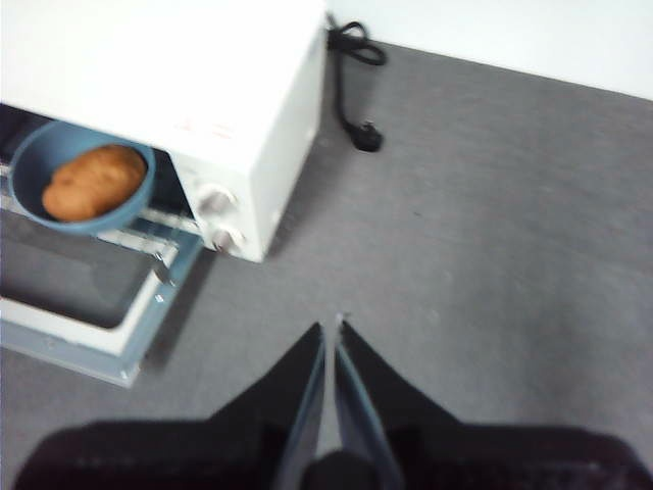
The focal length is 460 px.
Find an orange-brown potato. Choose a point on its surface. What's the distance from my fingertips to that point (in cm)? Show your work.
Where the fingertips would meet: at (334, 332), depth ≈ 13.4 cm
Orange-brown potato: at (89, 186), depth ≈ 39.6 cm
Ahead = object depth − fingertip depth = 39.6 − 13.4 = 26.2 cm
Right of the fingertips ≈ -21.0 cm
Down from the fingertips ≈ -7.5 cm
Straight-line distance = √(ahead² + right² + down²) = √(26.2² + (-21.0)² + (-7.5)²) = 34.4 cm
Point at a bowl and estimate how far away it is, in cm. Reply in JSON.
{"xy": [57, 142], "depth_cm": 42.8}
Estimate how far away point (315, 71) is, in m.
0.468
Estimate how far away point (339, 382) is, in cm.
11.5
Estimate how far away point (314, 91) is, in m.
0.493
